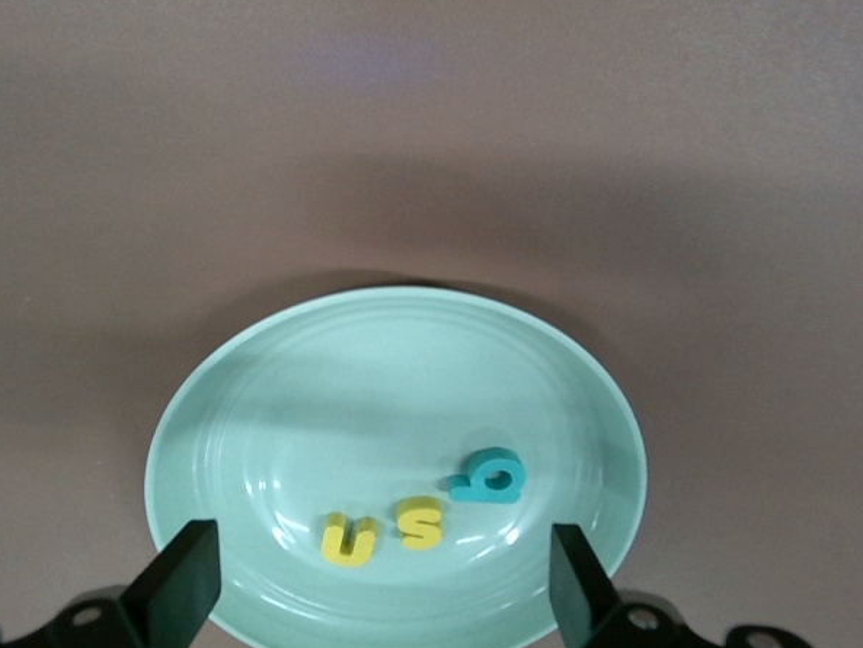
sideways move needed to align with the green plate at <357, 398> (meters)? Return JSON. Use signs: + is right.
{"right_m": -0.017}
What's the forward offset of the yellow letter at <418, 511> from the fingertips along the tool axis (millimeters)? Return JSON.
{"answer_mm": 77}
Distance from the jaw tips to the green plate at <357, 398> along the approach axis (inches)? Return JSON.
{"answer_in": 2.6}
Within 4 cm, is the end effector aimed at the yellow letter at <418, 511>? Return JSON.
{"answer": true}
